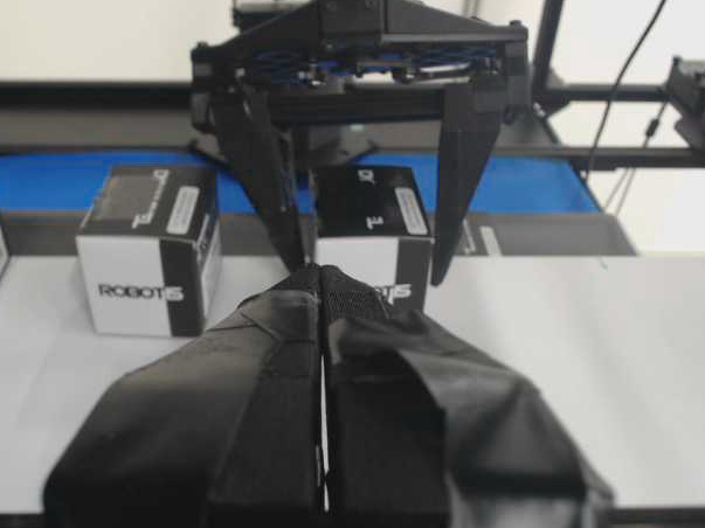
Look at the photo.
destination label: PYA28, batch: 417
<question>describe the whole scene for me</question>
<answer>Two dark gripper fingers reach in from the bottom over a white tabletop, where black-and-white printed boxes are sitting. A second black gripper hangs down from the top with its fingers around or in front of one of the boxes. Behind that are a blue strip, dark frame bars and a pale background.</answer>
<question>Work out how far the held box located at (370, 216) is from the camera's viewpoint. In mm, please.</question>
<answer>317 millimeters.</answer>
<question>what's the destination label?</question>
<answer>PYA28</answer>
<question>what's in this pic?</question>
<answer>Black gripper fingers in the foreground, with black-and-white boxes on a white table and another black two-fingered gripper facing the camera.</answer>
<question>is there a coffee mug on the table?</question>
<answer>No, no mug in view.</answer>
